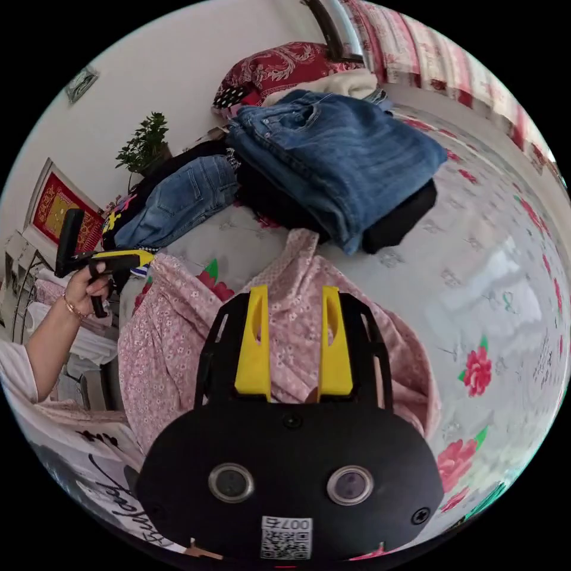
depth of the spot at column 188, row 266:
334mm
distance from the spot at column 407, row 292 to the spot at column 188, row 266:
419mm
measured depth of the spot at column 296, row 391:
187mm
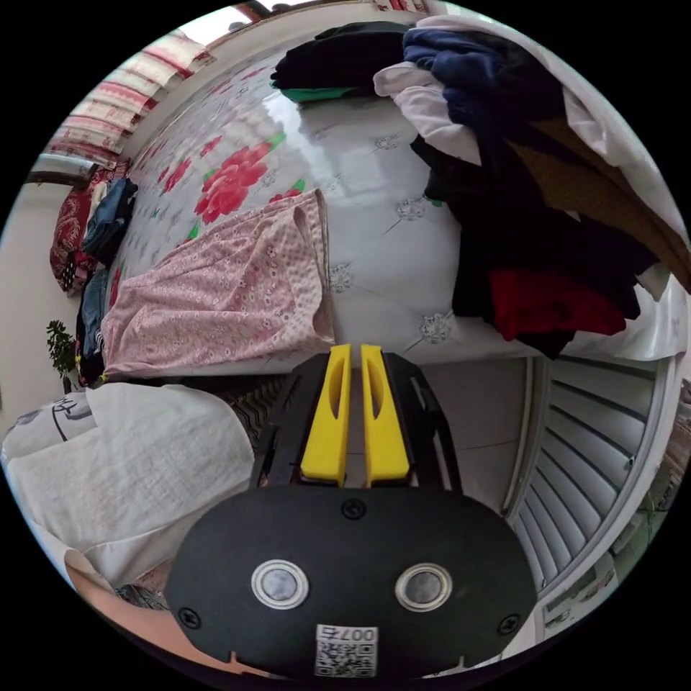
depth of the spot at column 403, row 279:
187mm
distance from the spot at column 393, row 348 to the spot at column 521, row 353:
145mm
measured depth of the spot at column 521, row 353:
171mm
